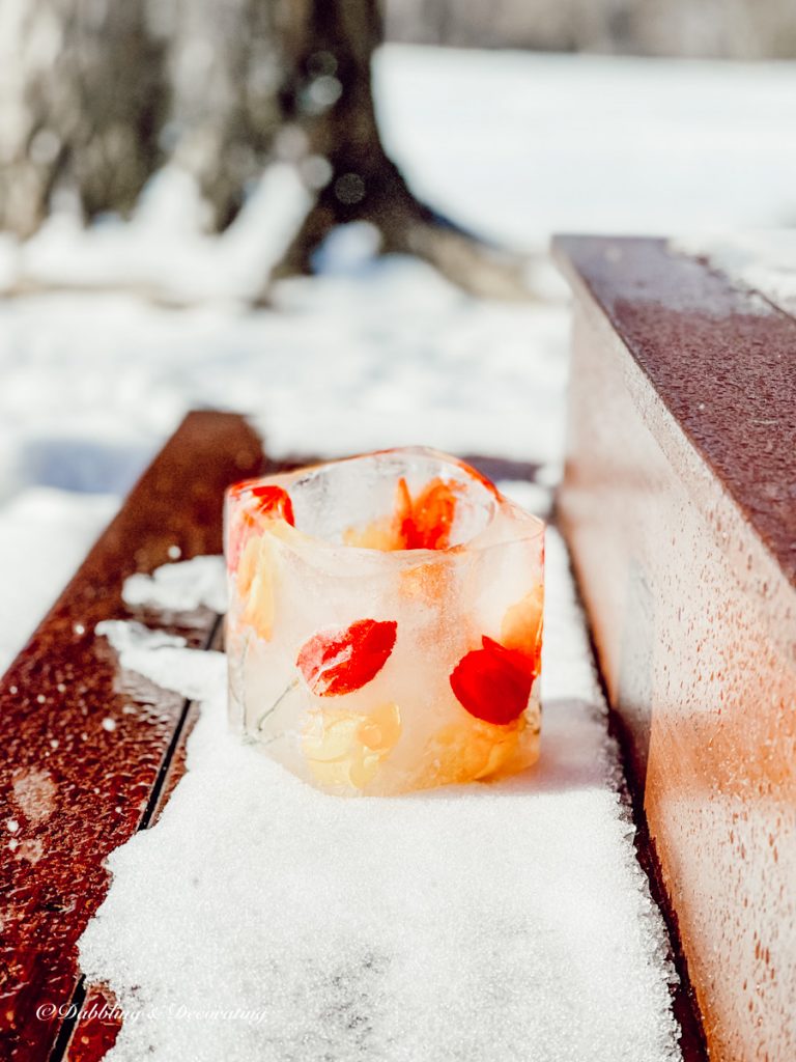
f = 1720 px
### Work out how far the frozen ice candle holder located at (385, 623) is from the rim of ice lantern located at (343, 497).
About 10.3 cm.

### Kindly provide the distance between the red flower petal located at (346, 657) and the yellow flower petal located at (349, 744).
About 3.6 cm.

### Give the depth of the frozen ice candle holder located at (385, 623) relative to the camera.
About 59.9 cm.

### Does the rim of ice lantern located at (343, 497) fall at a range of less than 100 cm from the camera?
Yes.

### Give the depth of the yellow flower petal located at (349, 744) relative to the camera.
About 61.5 cm.

